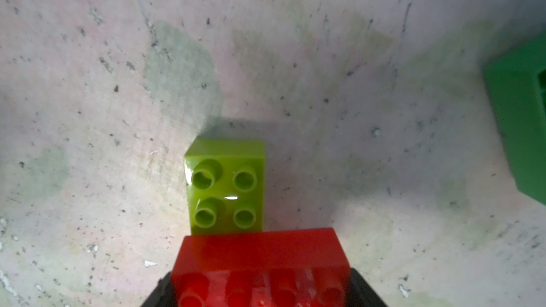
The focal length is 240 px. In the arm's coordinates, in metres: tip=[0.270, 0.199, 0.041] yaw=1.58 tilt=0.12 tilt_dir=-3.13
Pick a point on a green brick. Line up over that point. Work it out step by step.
Green brick: at (537, 79)
Going straight down, the gripper lands at: (257, 279)
Error right in the picture ~ 0.093 m
Error up in the picture ~ 0.072 m
Picture right, in the arm's axes = (cos(yaw), sin(yaw)) = (cos(1.58), sin(1.58)) = (-0.009, 1.000)
Picture up, in the arm's axes = (-sin(yaw), cos(yaw)) = (-1.000, -0.009)
Move = error right * picture right + error up * picture up = 0.093 * (-0.009, 1.000) + 0.072 * (-1.000, -0.009) = (-0.073, 0.092) m
Target = tip + move = (0.270, 0.199) + (-0.073, 0.092) = (0.197, 0.291) m
Distance to move = sqrt((-0.073)**2 + 0.092**2) = 0.117 m
Lined up before the move (within 0.02 m)? 0.117 >= 0.02, so no
